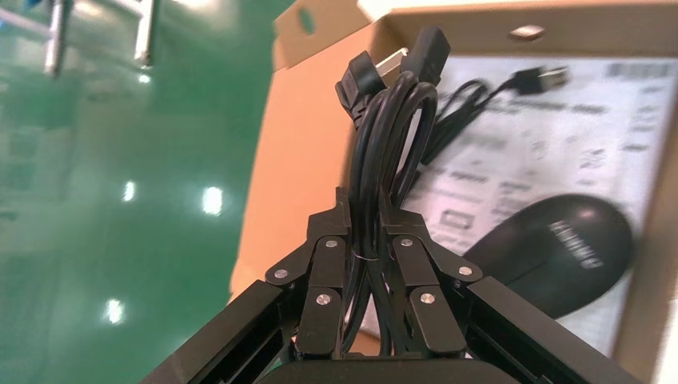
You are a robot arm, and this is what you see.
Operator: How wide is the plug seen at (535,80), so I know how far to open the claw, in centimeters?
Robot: Approximately 1.7 cm.
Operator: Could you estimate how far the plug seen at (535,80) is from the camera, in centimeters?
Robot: Approximately 23.3 cm.
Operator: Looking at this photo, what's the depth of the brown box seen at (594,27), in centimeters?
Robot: Approximately 20.1 cm.
